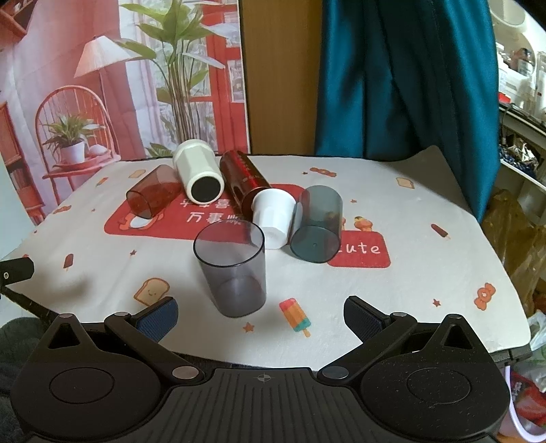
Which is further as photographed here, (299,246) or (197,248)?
(299,246)

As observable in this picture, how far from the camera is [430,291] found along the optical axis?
27.7 cm

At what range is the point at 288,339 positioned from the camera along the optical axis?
0.829 ft

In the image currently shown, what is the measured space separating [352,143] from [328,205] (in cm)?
33.9

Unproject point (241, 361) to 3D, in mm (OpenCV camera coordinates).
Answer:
(-22, 124, 236)

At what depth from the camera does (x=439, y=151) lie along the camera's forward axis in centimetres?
46.5

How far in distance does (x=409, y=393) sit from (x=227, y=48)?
0.849 metres

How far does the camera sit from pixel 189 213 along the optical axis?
0.437m

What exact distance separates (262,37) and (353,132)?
1.210ft

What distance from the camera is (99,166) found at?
825 mm

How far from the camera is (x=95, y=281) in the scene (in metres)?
0.318

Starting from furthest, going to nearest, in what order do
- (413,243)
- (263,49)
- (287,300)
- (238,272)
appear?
(263,49), (413,243), (287,300), (238,272)

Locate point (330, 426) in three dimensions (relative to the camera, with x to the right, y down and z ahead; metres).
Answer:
(0.013, 0.037, 0.039)

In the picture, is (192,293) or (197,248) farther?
(192,293)

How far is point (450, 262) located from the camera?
1.016 ft

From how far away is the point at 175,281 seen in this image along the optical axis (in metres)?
0.319

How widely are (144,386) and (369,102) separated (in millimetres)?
590

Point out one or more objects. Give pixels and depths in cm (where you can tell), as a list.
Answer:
- grey see-through cup (232,269)
- small white cup (273,216): 33.3 cm
- brown see-through cup (154,194)
- red metal bottle (244,179): 39.8 cm
- blue curtain (403,78): 37.0 cm
- patterned tablecloth (410,273): 30.5 cm
